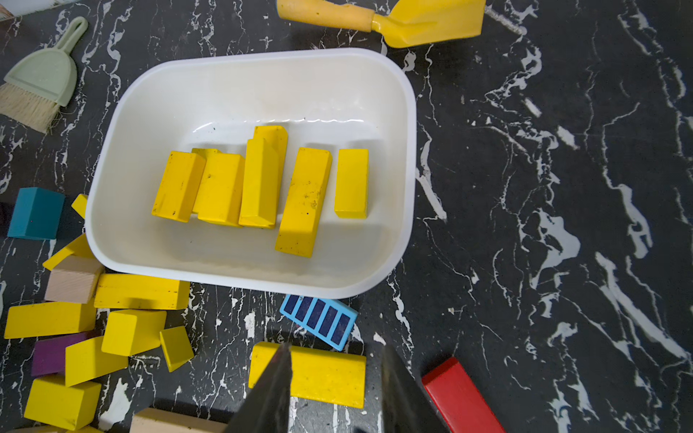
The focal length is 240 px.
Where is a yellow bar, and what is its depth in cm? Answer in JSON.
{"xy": [301, 211], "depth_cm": 20.7}
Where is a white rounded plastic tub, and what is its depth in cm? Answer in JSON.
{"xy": [338, 95], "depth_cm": 20.9}
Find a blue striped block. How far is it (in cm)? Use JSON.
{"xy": [323, 316], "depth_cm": 19.1}
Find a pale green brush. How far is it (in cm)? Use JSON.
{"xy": [49, 75], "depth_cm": 31.9}
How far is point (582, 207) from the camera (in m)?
0.187
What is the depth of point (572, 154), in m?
0.196
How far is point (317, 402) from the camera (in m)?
0.192
